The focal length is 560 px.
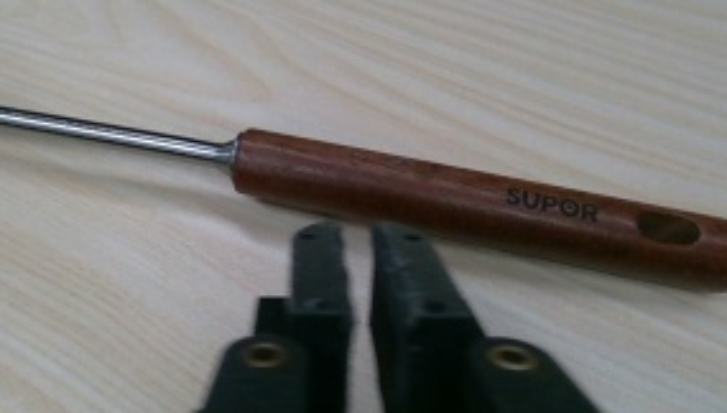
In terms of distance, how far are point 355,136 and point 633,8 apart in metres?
0.112

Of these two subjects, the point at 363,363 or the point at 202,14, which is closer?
the point at 363,363

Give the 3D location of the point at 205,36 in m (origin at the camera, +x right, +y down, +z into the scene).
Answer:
(-0.054, -0.058, 0.186)

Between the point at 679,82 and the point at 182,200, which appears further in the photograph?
the point at 679,82

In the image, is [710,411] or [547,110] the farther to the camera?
[547,110]

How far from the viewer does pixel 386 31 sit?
192 mm

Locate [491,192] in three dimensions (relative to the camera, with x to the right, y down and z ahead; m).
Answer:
(0.030, -0.003, 0.139)

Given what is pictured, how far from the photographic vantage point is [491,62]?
0.614 feet

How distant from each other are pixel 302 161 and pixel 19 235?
81 millimetres

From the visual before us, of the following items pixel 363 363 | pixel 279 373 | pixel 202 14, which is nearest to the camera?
pixel 279 373

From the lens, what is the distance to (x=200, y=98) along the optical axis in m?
0.172

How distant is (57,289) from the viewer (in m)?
0.136

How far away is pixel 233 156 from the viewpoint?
0.138 m

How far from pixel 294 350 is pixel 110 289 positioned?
8.8 cm

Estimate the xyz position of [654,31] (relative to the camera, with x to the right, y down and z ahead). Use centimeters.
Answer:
(9.6, -5.8, 19.9)

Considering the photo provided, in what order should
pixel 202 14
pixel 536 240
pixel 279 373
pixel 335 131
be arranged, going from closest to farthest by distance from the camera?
pixel 279 373, pixel 536 240, pixel 335 131, pixel 202 14

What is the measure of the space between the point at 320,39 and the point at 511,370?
5.77 inches

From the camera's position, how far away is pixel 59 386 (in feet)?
0.404

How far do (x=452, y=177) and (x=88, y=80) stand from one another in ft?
0.398

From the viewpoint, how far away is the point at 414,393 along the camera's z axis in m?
0.073

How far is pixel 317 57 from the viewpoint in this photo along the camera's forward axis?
18.4 cm

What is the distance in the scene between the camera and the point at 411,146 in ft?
0.548
